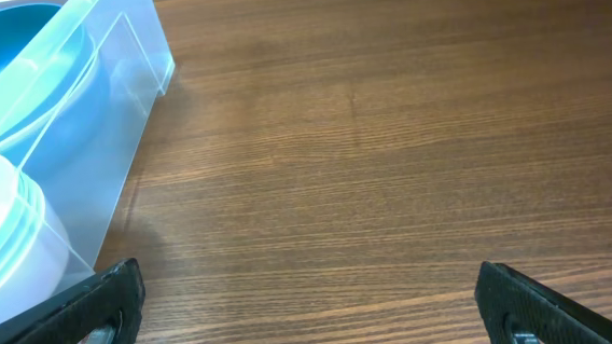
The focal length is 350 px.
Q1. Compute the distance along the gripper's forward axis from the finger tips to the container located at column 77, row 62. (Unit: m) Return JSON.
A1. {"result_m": 0.161}

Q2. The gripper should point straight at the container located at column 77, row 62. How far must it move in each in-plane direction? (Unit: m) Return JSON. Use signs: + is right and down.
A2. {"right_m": -0.162, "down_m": -0.028}

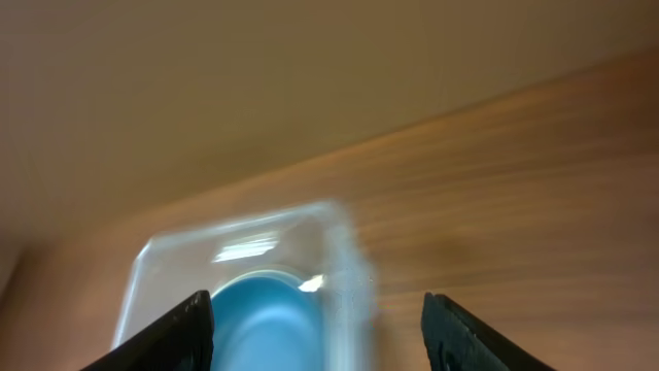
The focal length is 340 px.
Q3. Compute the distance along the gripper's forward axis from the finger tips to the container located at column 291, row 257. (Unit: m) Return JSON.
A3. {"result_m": 0.304}

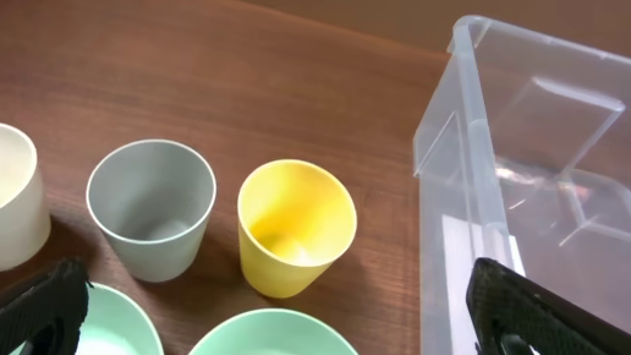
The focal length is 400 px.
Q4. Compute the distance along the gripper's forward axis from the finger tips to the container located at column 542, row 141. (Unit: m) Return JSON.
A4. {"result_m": 0.302}

